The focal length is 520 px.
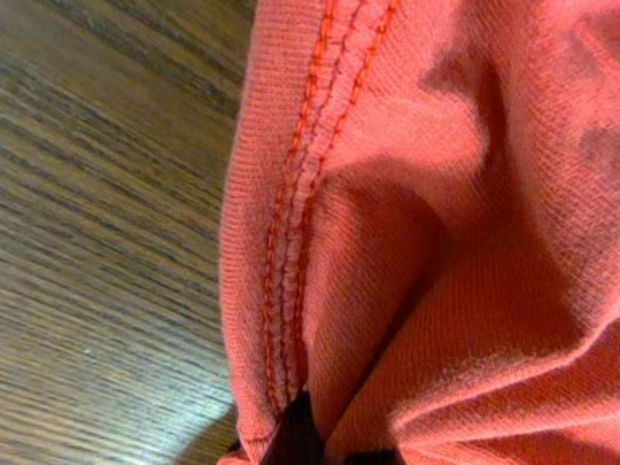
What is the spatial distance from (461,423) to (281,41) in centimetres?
6.8

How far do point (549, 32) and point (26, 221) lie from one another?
2.98 inches

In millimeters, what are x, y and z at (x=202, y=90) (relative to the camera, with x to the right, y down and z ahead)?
(-14, -19, 70)

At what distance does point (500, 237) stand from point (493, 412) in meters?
0.031

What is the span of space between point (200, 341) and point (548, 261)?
0.057 m

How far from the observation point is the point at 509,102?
7.3 cm

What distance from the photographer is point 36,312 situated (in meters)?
0.080

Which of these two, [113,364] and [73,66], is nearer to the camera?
[73,66]

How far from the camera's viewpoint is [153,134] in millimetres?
71

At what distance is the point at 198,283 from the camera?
83mm

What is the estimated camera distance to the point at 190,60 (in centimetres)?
6.8

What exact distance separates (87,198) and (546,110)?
0.213 ft

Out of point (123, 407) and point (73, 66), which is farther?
point (123, 407)

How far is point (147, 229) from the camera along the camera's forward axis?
77 mm

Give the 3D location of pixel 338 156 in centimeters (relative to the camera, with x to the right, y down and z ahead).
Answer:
(0.4, -1.1, 7.5)

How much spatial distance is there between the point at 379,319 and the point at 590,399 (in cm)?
4.4

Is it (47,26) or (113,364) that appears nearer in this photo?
(47,26)

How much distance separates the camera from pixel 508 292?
81 millimetres

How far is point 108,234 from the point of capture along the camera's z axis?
76 millimetres

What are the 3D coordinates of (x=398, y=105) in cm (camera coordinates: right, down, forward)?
(1.2, -1.7, 7.1)

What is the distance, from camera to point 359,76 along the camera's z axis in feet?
0.227
